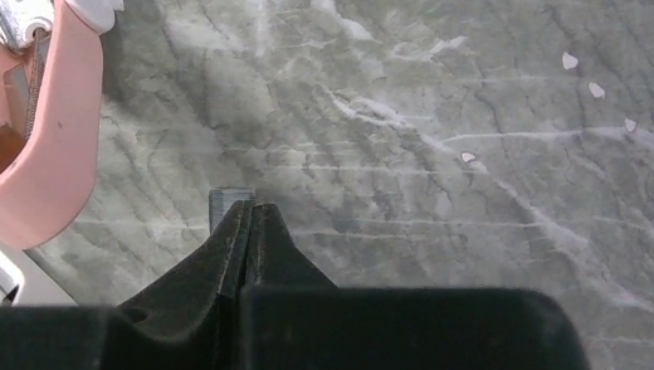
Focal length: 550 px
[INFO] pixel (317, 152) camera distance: 15.1 centimeters.
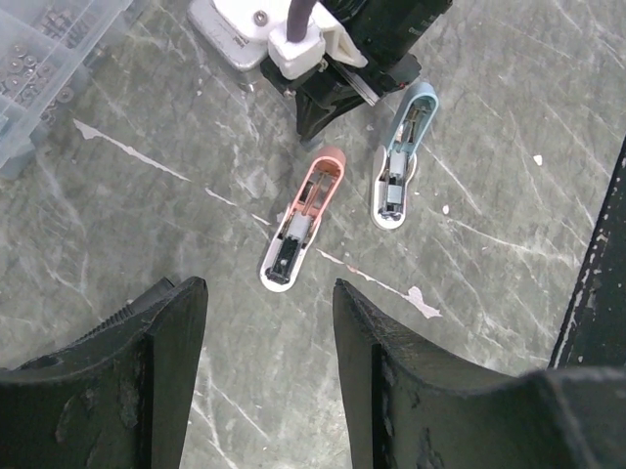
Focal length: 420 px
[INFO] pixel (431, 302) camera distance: 34.9 centimeters.
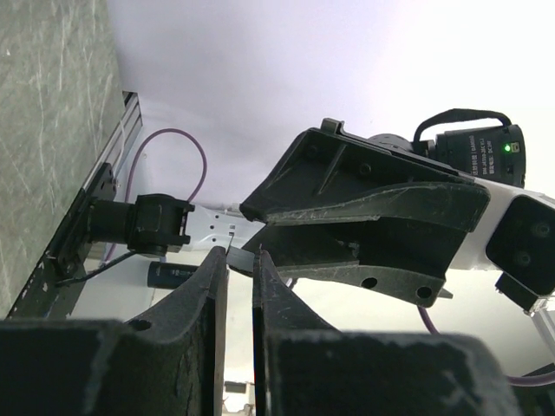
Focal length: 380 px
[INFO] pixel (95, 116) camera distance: 54.6 centimeters.
